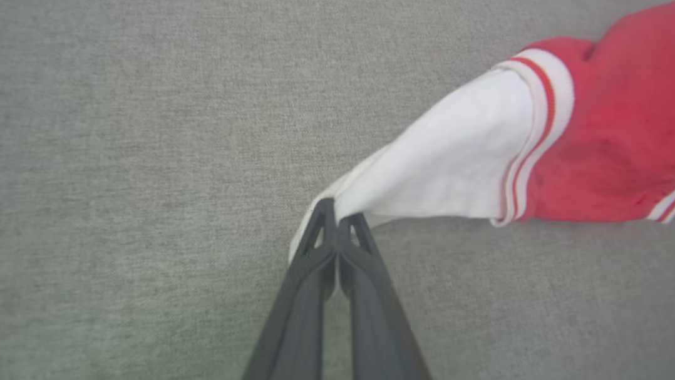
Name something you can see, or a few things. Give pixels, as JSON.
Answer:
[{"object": "garment", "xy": [639, 131]}]

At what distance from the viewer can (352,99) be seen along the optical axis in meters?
0.161

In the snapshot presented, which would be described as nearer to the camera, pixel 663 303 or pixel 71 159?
pixel 71 159

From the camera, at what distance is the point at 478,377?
132 mm

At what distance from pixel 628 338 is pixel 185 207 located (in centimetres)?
22.6

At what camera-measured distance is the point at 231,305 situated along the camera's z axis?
4.88 inches

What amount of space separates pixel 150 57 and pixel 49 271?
0.106 metres

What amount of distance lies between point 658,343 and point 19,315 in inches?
11.62

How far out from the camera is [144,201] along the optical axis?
5.13 inches

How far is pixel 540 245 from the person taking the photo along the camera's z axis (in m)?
0.153

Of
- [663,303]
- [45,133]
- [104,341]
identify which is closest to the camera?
[104,341]

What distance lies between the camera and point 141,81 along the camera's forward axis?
14.9 centimetres

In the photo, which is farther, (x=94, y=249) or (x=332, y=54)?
(x=332, y=54)

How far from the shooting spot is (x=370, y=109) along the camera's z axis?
0.160 metres

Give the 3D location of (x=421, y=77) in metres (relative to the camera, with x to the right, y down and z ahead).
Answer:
(0.048, -0.065, 0.174)

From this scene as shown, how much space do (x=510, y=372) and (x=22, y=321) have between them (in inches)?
7.85

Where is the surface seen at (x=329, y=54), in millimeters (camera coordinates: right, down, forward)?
(-5, -76, 170)

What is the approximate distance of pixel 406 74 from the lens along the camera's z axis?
0.567 feet
